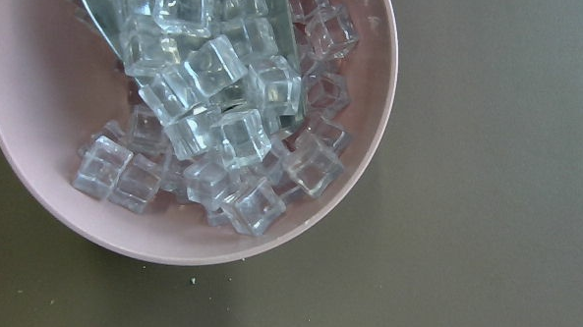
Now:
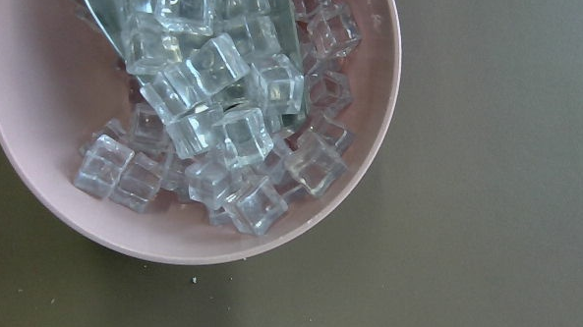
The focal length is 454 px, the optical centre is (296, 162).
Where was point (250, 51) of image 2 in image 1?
[247, 53]
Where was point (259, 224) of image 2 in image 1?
[257, 225]
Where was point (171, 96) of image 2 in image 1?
[169, 98]
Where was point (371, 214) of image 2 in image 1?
[369, 215]
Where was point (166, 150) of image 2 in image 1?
[165, 151]
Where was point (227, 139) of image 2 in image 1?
[225, 141]
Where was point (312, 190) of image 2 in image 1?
[310, 191]
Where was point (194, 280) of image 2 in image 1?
[193, 281]
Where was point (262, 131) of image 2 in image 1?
[260, 132]
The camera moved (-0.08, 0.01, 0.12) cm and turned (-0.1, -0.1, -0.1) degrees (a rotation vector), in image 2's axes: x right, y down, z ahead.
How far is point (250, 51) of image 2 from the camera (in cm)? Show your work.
In image 1: (247, 53)
Lens distortion: small
Without the rotation = (247, 53) rotated by (0.1, 0.1, 0.1) degrees = (248, 52)
Shift in x = 248 - 250 = -2 px, too small to triangulate
Estimated depth ≈ 22.6 cm
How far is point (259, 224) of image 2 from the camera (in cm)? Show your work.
In image 1: (257, 225)
Lens distortion: small
Without the rotation = (257, 225) rotated by (0.1, 0.1, 0.1) degrees = (258, 224)
Shift in x = 258 - 259 = -1 px, too small to triangulate
Estimated depth ≈ 23.3 cm
